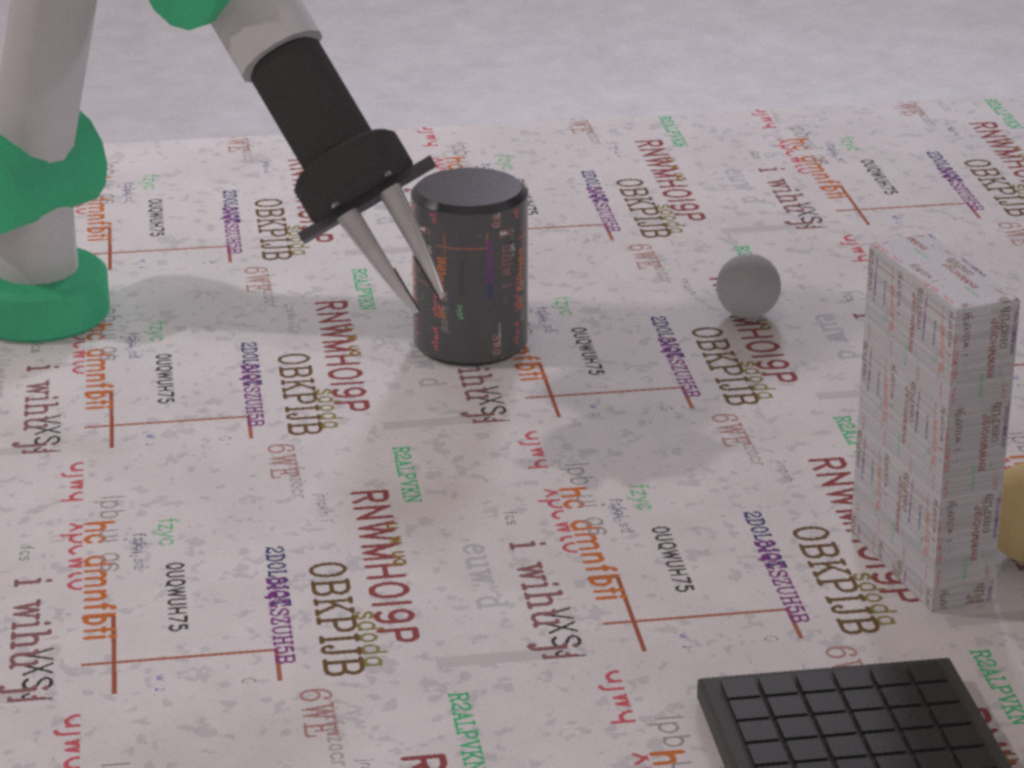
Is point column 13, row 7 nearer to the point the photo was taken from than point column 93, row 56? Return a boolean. true
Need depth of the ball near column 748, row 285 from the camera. Roughly 1.64 meters from the viewpoint.
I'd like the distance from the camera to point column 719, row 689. Close to 1.24 meters.
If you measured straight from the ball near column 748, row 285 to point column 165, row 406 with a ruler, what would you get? 0.39 meters or so.
